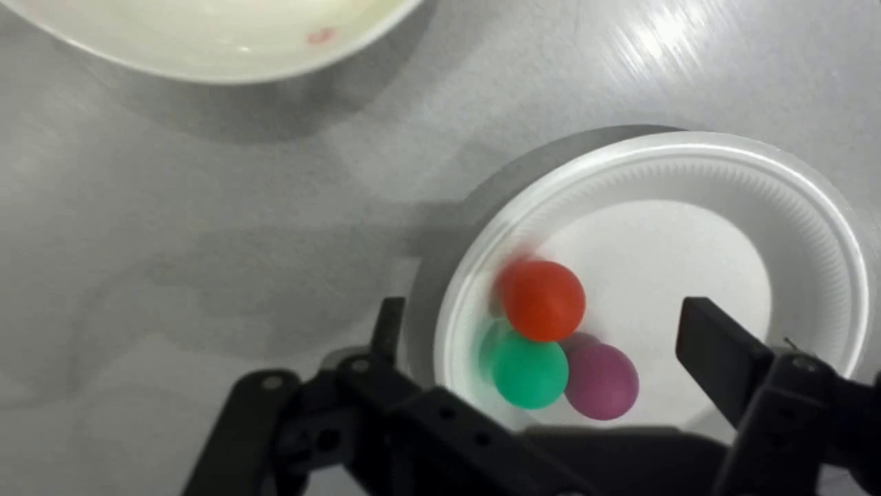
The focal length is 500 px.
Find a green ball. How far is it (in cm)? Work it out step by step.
Position in the image: (529, 371)
Endpoints: (492, 364), (566, 382)
Size in pixels = √((566 - 492)² + (382 - 364)²) = 76 px
True size ≈ 3.7 cm
Depth = focal length × true size / size in pixels = 500 × 3.7 / 76 = 24.3 cm
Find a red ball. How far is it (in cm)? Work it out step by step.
Position in the image: (545, 301)
Endpoints: (501, 270), (578, 325)
Size in pixels = √((578 - 501)² + (325 - 270)²) = 95 px
True size ≈ 4.5 cm
Depth = focal length × true size / size in pixels = 500 × 4.5 / 95 = 23.7 cm
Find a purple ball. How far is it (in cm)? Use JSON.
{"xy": [602, 381], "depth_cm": 25.1}
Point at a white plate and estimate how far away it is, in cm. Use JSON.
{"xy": [660, 262], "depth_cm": 26.6}
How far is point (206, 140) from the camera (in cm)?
23.2
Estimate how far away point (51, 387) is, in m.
0.277
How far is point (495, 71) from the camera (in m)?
0.229
